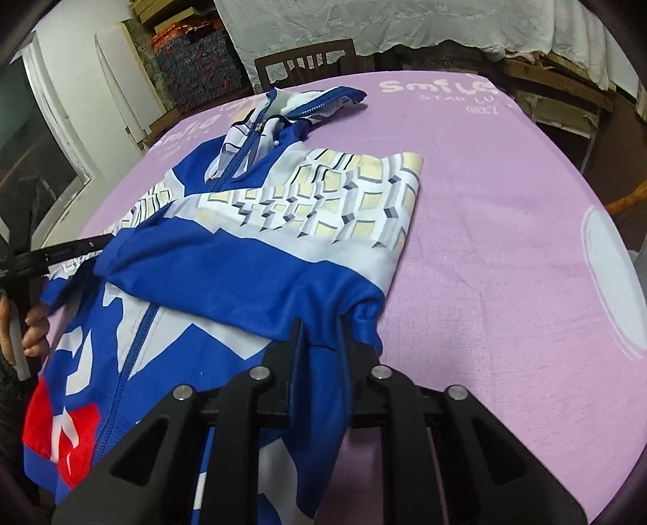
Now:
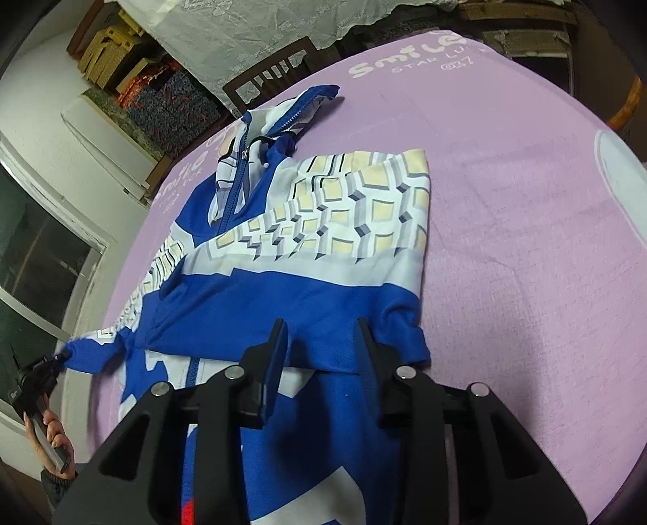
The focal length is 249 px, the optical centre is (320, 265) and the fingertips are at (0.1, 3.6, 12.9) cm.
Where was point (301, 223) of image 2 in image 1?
[295, 205]
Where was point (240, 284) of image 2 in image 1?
[219, 243]
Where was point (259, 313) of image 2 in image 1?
[231, 275]
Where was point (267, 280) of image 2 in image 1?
[247, 246]
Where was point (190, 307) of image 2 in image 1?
[160, 249]
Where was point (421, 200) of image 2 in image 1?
[408, 202]
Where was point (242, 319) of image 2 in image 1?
[214, 274]
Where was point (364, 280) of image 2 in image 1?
[335, 260]
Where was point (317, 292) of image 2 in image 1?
[290, 267]
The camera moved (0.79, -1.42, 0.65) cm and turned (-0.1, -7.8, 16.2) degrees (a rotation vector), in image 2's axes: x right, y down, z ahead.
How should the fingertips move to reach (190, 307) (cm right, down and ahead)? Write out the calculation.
In image 1: (160, 249)
Lens distortion: too large to triangulate
Depth ~ 19.4 cm
Right of the camera ~ -11.4 cm
Down from the camera ~ 3.7 cm
Offset = (right, down, depth) - fingertips = (-11.4, 3.7, 19.4) - (0.1, 3.6, 12.9) = (-11.5, 0.1, 6.5) cm
Is that point where the fingertips would close? no
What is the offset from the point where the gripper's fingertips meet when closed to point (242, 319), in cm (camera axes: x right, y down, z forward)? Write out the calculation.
In image 1: (214, 274)
Lens distortion: small
Without the rotation = (214, 274) rotated by (0.1, 7.8, -16.2) degrees = (258, 296)
Disparity in y = 296 - 319 = -23 px
Pixels from centre = 296 - 265 = 31 px
Depth = (focal length * move down - pixels from centre * move ahead) / disparity = (249 * (-1.42) - 31 * 0.65) / (-23) = (-353.58 - 20.15) / (-23) = -373.73 / (-23) = 16.2 cm
Right of the camera ~ -5.4 cm
Down from the camera ~ 3.8 cm
Offset = (right, down, depth) - fingertips = (-5.4, 3.8, 16.2) - (0.1, 3.6, 12.9) = (-5.5, 0.2, 3.3) cm
Is that point where the fingertips would close? no
